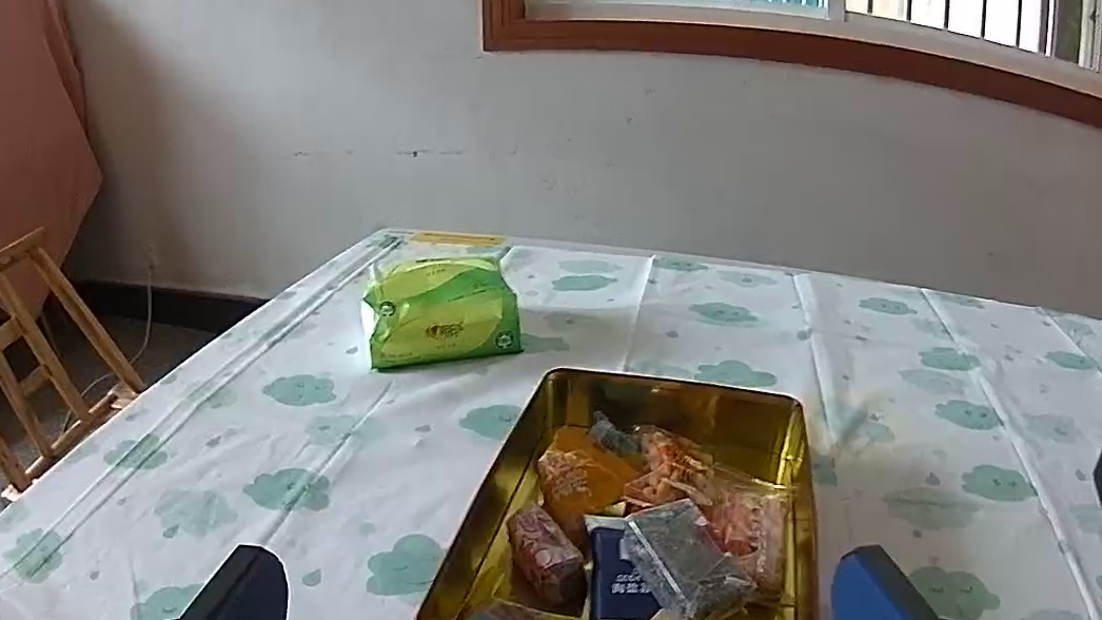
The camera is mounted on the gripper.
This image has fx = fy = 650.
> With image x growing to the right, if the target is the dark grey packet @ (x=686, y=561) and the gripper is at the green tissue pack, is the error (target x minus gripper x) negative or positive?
positive
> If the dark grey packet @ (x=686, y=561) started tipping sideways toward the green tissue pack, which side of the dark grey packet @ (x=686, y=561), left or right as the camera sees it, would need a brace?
left
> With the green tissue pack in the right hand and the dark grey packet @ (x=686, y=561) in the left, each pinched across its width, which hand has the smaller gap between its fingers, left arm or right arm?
left arm
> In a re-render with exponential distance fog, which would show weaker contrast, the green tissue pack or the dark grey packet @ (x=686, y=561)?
the green tissue pack
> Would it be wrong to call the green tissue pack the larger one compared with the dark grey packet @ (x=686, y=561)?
no
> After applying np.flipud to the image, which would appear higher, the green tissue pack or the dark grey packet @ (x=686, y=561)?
the dark grey packet
